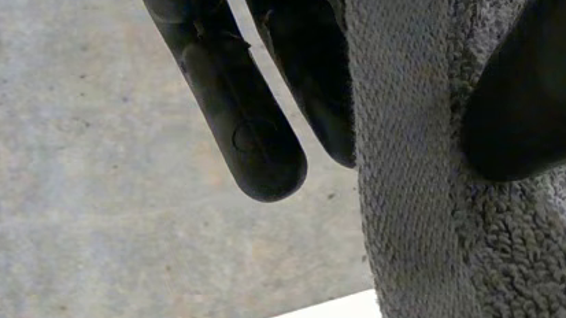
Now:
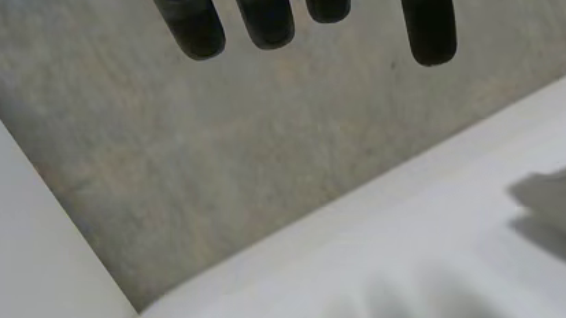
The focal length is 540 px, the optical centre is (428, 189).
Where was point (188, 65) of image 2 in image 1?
[96, 136]
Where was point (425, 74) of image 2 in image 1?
[362, 214]
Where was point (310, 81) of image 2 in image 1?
[234, 190]
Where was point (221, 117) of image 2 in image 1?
[115, 203]
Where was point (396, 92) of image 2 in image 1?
[327, 225]
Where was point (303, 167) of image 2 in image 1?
[195, 284]
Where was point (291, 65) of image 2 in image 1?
[218, 167]
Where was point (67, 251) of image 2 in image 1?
out of view
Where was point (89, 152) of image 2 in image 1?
out of view
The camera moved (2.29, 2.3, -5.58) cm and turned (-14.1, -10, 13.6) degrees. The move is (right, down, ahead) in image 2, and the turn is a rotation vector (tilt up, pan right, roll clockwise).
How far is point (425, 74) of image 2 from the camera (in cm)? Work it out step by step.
In image 1: (362, 214)
Lens distortion: small
Without the rotation = (362, 214) rotated by (14.1, 10, -13.6) degrees = (448, 85)
Shift in x = 448 − 425 = 23 px
Pixels from centre = 448 − 428 = 20 px
Depth = (focal length × move right − pixels from centre × move ahead) / shift = (540 × 2.29 − 20 × (-5.58)) / 23 = (1236.6 − (-111.6)) / 23 = 1348.2 / 23 = 58.6 cm
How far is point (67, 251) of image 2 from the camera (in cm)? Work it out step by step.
In image 1: out of view, so can't triangulate
Estimated depth ≈ 48.7 cm
